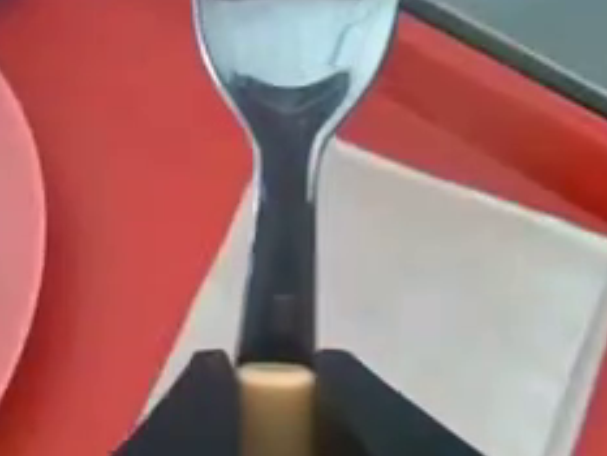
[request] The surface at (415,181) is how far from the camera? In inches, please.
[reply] About 11.4 inches.
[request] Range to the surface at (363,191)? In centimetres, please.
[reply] About 29.1 centimetres.
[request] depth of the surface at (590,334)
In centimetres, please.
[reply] About 27.3 centimetres.
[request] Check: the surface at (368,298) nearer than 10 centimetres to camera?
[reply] No.
